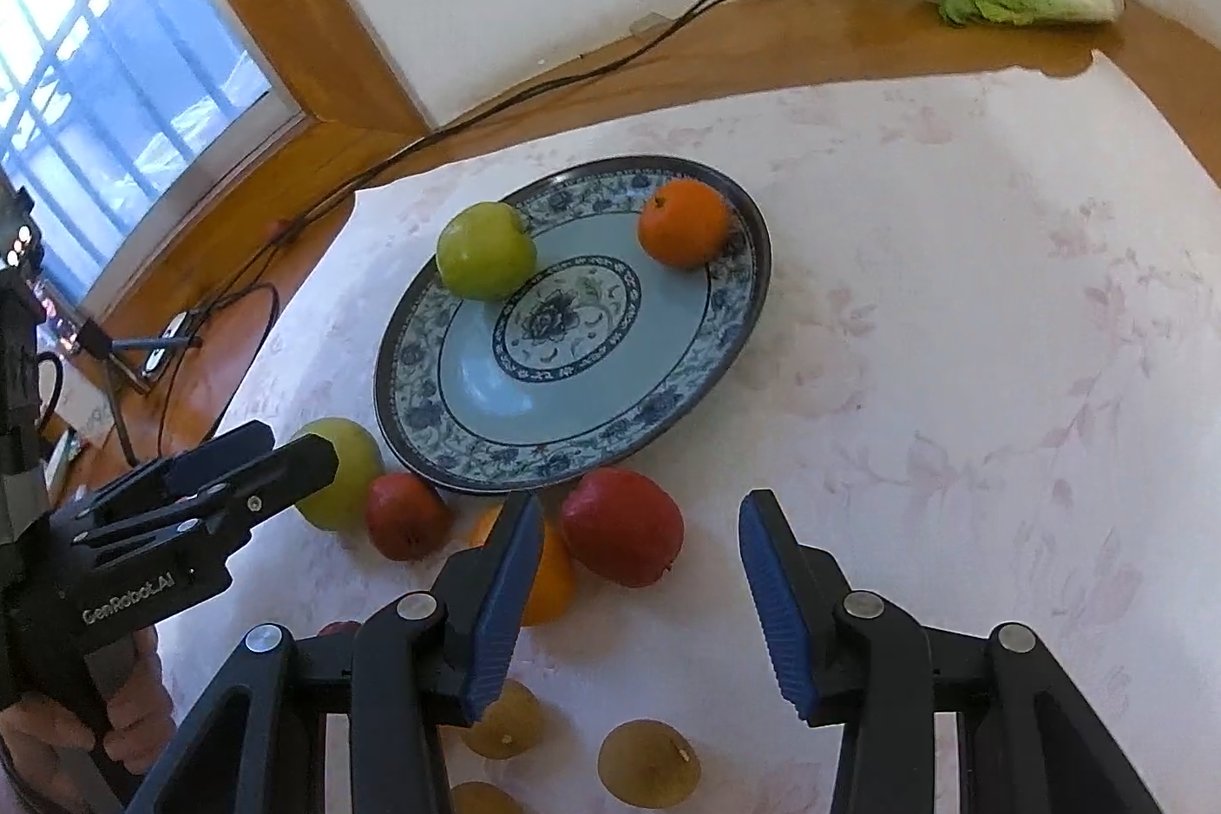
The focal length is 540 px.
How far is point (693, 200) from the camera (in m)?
0.190
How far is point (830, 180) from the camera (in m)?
0.223
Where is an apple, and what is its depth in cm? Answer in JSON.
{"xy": [486, 255], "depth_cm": 21.6}
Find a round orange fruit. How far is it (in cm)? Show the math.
Position in the image: (684, 224)
Edge pixels: (665, 264), (705, 184)
Apparent size = √((705 - 665)² + (264 - 184)²) = 89 px
True size ≈ 3.4 cm
Distance from the camera = focal length × true size / apparent size = 540 × 3.4 / 89 = 20.6 cm
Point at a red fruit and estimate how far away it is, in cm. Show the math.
Position in the image: (621, 521)
Edge pixels: (575, 488), (670, 564)
Apparent size = √((670 - 575)² + (564 - 488)²) = 122 px
True size ≈ 3.2 cm
Distance from the camera = focal length × true size / apparent size = 540 × 3.2 / 122 = 14.2 cm
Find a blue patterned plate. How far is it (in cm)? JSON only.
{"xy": [539, 389], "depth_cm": 20.1}
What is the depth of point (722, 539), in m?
0.149
